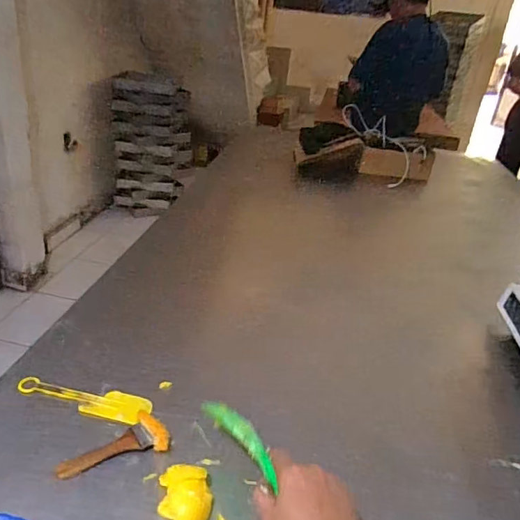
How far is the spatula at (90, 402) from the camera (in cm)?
65.8
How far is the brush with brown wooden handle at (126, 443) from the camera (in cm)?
58.6
